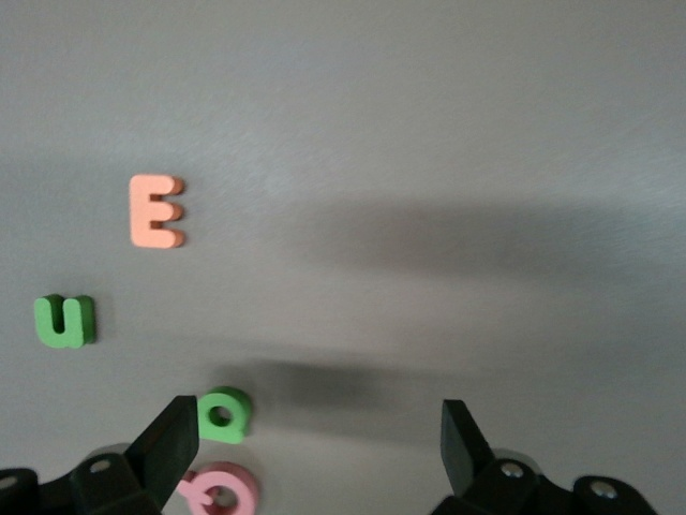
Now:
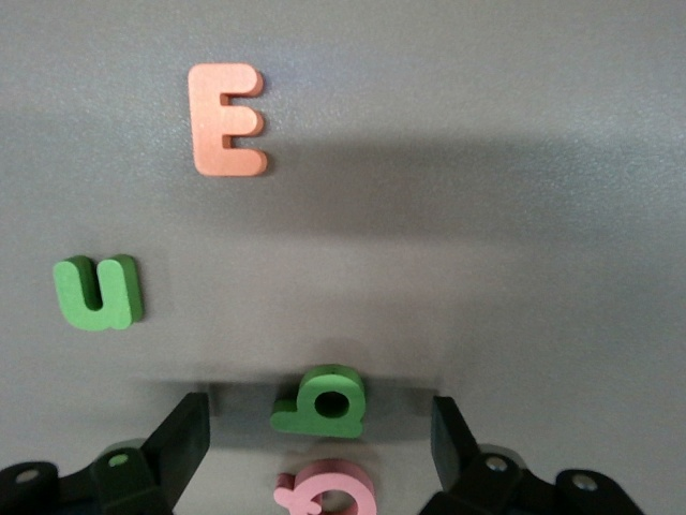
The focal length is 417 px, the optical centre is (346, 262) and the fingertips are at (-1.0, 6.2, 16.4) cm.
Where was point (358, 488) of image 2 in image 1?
[239, 486]
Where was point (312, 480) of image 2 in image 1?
[205, 476]
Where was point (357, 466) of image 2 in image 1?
[240, 467]
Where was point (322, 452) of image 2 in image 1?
[217, 455]
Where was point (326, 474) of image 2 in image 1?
[216, 472]
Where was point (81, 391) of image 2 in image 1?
[47, 392]
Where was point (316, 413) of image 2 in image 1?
[209, 421]
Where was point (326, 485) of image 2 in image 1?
[216, 481]
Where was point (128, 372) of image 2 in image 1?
[80, 381]
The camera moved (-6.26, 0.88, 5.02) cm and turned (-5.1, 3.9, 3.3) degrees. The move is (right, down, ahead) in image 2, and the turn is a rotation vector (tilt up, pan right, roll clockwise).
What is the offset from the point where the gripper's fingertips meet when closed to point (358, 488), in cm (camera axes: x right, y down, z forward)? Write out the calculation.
Match in image 1: (239, 486)
Lens distortion: small
Corrected for the turn = (239, 486) rotated by (5.1, -3.9, -3.3) degrees = (225, 450)
Parallax in x = 225 - 358 = -133 px
Pixels from centre = 225 - 346 = -121 px
Depth = (focal length × move right - pixels from centre × move ahead) / parallax = (417 × (-6.26) - (-121) × 5.02) / (-133) = (-2610.42 - (-607.42)) / (-133) = -2003 / (-133) = 15.1 cm
Right of the camera = (x - centre x) × depth / focal length = (358 - 346) × 15.1 / 417 = 0.4 cm
Down from the camera = (y - centre y) × depth / focal length = (488 - 262) × 15.1 / 417 = 8.2 cm
Offset = (right, down, depth) - fingertips = (0.4, 8.2, 15.1) - (-1.0, 6.2, 16.4) = (1.4, 2.0, -1.3) cm
Between the fingers? no
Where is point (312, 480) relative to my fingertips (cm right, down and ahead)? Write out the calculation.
Match in image 1: (205, 476)
Lens distortion: small
Corrected for the turn = (205, 476) rotated by (5.1, -3.9, -3.3) degrees = (191, 444)
Parallax in x = 191 - 312 = -121 px
Pixels from centre = 191 - 346 = -155 px
Depth = (focal length × move right - pixels from centre × move ahead) / parallax = (417 × (-6.26) - (-155) × 5.02) / (-121) = (-2610.42 - (-778.1)) / (-121) = -1832.32 / (-121) = 15.1 cm
Right of the camera = (x - centre x) × depth / focal length = (312 - 346) × 15.1 / 417 = -1.2 cm
Down from the camera = (y - centre y) × depth / focal length = (480 - 262) × 15.1 / 417 = 7.9 cm
Offset = (right, down, depth) - fingertips = (-1.2, 7.9, 15.1) - (-1.0, 6.2, 16.4) = (-0.2, 1.7, -1.3) cm
Between the fingers? maybe
